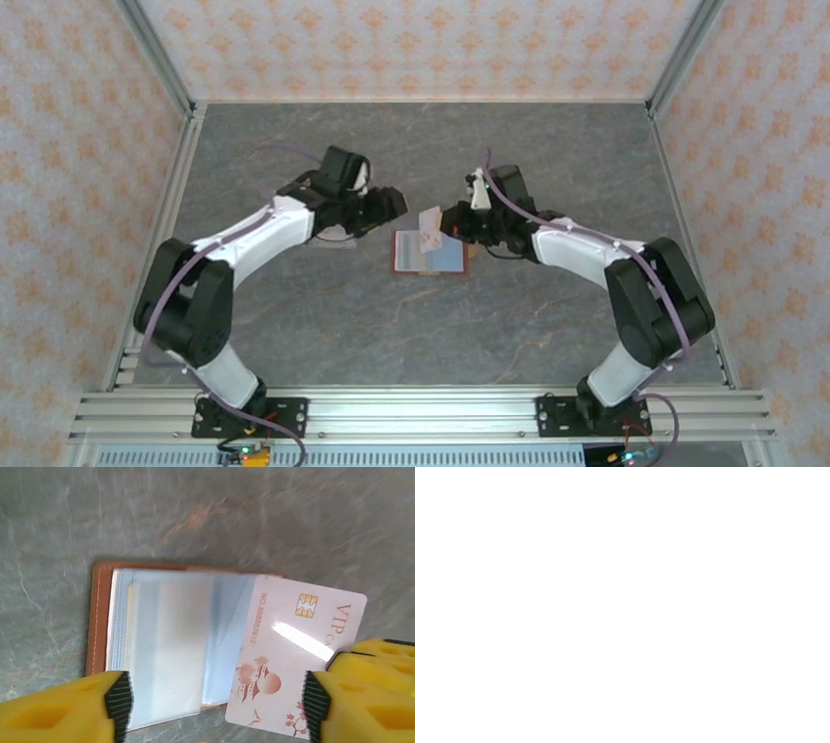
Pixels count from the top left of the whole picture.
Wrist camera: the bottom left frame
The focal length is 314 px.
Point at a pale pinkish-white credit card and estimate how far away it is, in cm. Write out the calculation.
Position in the image: (296, 653)
Opposite edges: (279, 733), (312, 584)
Size in pixels = √((312 - 279)² + (733 - 584)²) = 153 px
Real size ≈ 8.1 cm
Depth = focal length × real size / size in pixels = 314 × 8.1 / 153 = 16.6 cm
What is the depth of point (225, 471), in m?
0.217
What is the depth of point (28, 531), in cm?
15.0
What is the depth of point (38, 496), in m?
0.151
